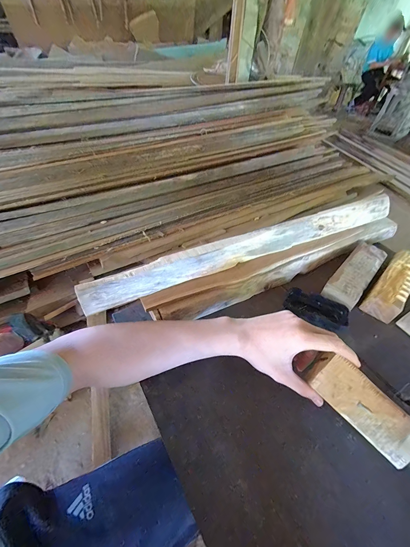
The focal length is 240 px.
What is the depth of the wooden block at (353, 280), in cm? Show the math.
Endpoints: (372, 245), (336, 302)
True size ≈ 13.9 cm
Size in pixels = √((372 - 336)² + (302 - 245)²) = 67 px
Distance = focal length · true size / size in pixels = 240 · 13.9 / 67 = 49.8 cm
